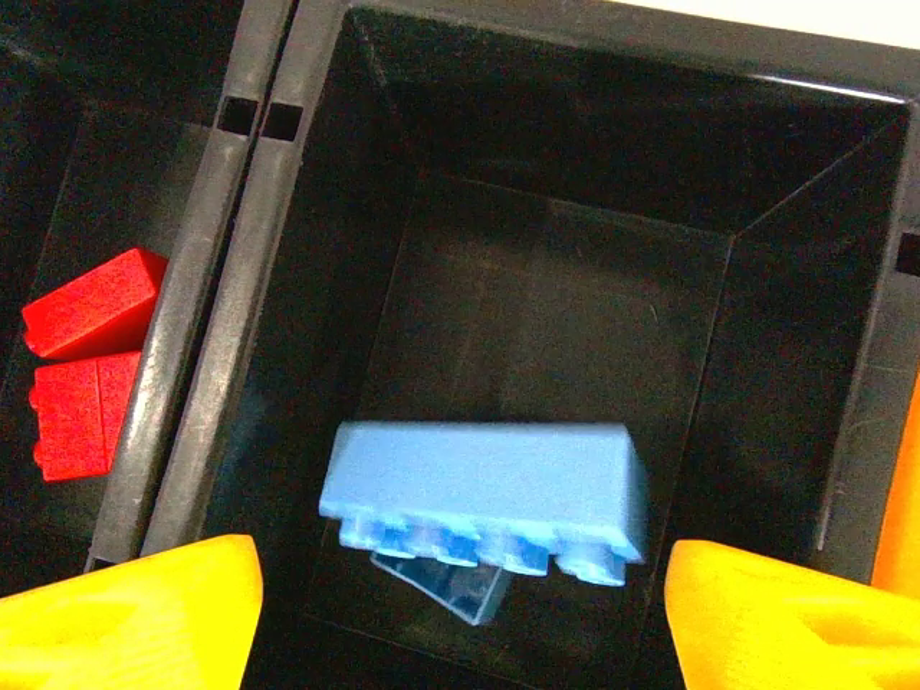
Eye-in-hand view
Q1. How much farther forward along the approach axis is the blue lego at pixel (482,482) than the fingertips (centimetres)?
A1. About 2.7 centimetres, forward only.

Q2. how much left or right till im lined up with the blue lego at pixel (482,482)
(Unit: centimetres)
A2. From here, 0.4 centimetres to the right.

